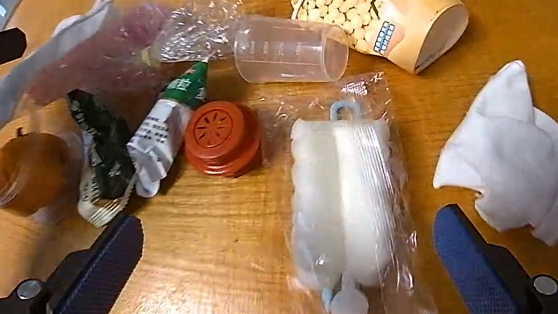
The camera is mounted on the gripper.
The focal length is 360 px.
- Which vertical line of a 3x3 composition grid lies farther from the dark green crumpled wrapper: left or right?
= right
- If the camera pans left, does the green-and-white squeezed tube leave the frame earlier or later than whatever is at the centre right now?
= later
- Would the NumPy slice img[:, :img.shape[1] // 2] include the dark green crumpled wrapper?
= yes
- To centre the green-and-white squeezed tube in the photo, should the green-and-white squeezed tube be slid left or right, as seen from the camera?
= right
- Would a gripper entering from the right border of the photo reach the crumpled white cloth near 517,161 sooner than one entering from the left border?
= yes
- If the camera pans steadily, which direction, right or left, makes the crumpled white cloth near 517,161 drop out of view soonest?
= left
